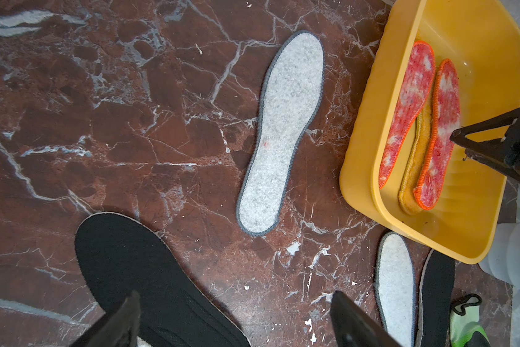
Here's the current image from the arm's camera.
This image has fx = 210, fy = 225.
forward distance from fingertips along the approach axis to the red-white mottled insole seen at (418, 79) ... 0.290 m
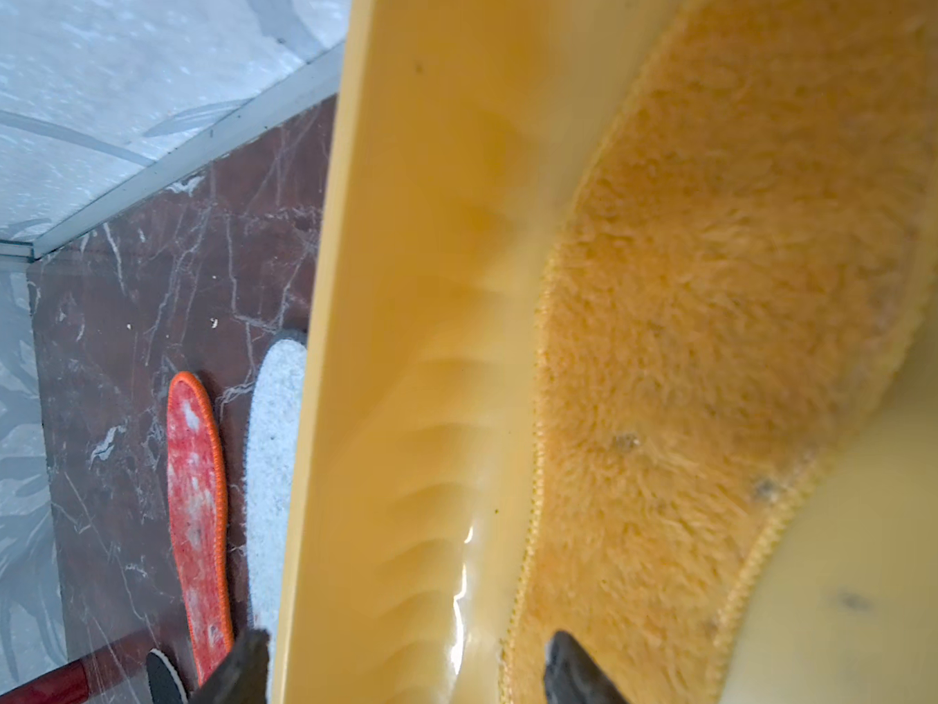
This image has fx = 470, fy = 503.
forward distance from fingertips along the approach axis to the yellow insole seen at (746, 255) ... 0.048 m
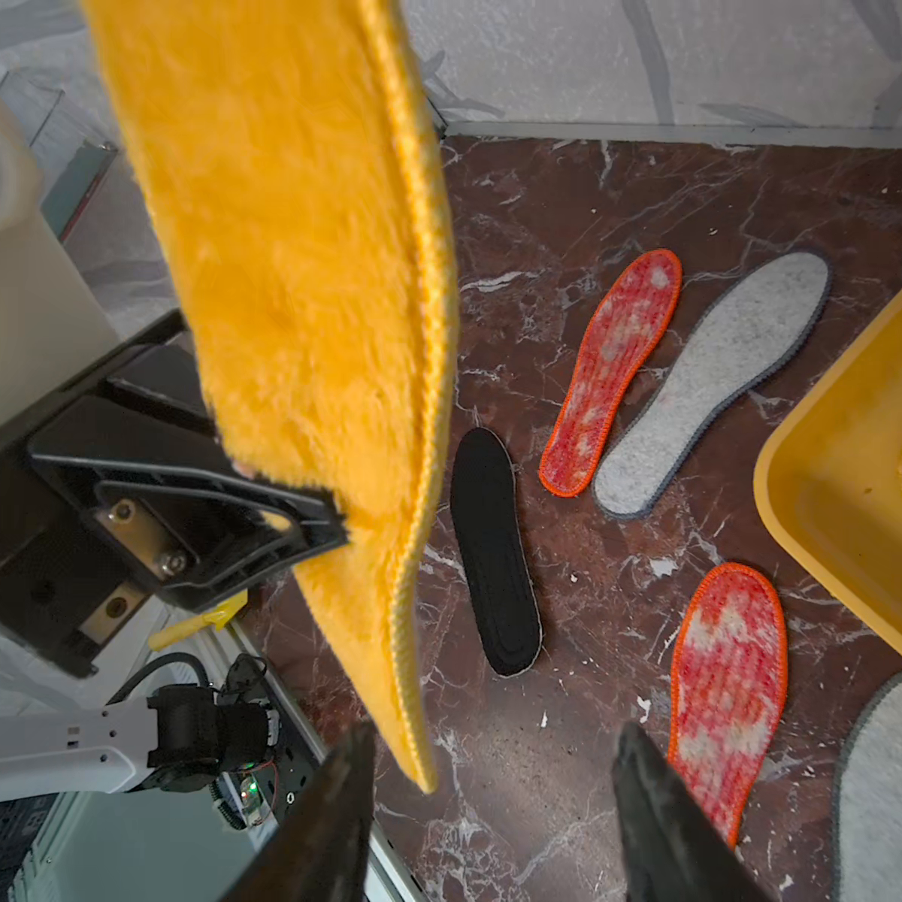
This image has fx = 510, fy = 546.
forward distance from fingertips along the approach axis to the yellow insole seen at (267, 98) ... 0.025 m
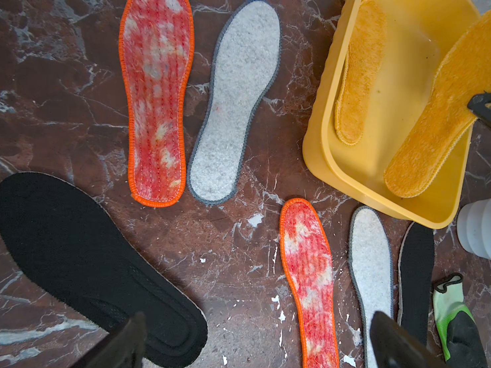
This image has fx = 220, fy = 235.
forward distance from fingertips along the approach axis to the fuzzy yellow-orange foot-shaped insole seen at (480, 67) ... 0.254 m
